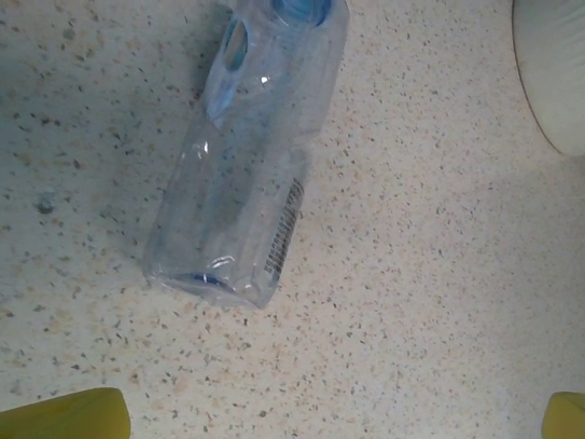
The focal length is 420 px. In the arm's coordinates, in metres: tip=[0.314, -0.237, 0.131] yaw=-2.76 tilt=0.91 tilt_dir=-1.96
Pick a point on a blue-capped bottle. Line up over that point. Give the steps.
Blue-capped bottle: pixel (217, 247)
Going straight down, the gripper lands at: (153, 364)
Offset right in the picture ≈ 0.004 m
Offset up in the picture ≈ 0.046 m
Picture right, in the arm's axes = (cos(yaw), sin(yaw)) = (cos(-2.76), sin(-2.76)) = (-0.928, -0.372)
Picture up, in the arm's axes = (-sin(yaw), cos(yaw)) = (0.372, -0.928)
Move = offset right × picture right + offset up × picture up = 0.004 × (-0.928, -0.372) + 0.046 × (0.372, -0.928) = (0.013, -0.044) m
Target = tip + move = (0.314, -0.237) + (0.013, -0.044) = (0.327, -0.281) m
Length of the move = √(0.013² + (-0.044)²) = 0.046 m
Lined up before moving (within 0.02 m)? 0.046 ≥ 0.02, so no
